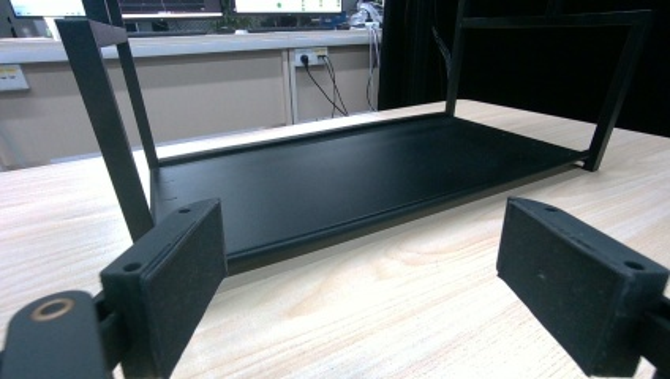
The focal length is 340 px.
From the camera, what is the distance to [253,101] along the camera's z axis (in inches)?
62.62

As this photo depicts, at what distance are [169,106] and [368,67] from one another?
104.3 centimetres

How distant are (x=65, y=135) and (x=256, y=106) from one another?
743 mm

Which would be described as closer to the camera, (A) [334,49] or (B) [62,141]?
(B) [62,141]

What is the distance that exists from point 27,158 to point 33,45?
1.305 ft

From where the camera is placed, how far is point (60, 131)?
4.079 ft

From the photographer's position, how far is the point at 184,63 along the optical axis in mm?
1372

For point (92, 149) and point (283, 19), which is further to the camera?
point (283, 19)

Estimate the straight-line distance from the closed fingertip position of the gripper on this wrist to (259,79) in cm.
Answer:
158.2

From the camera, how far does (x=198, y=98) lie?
4.759 ft

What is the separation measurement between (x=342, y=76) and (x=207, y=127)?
0.743 meters

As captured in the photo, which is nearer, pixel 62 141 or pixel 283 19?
pixel 62 141

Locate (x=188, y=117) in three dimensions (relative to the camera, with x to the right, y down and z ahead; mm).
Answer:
(-619, -311, 1459)

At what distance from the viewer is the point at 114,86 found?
4.196ft

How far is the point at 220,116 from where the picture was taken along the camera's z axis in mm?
1528

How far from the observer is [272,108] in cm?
165.2

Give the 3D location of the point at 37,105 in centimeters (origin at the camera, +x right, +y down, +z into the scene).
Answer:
(-102.7, -29.6, 117.8)

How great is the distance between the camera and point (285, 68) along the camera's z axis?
1607mm

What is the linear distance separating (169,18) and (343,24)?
0.909 meters

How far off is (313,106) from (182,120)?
650 millimetres

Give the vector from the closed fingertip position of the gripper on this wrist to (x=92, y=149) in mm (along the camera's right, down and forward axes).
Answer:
(-944, -168, 1204)

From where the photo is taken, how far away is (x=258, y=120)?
1.635 metres

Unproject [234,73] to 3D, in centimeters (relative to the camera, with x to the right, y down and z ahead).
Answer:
(-43.4, -51.2, 149.6)
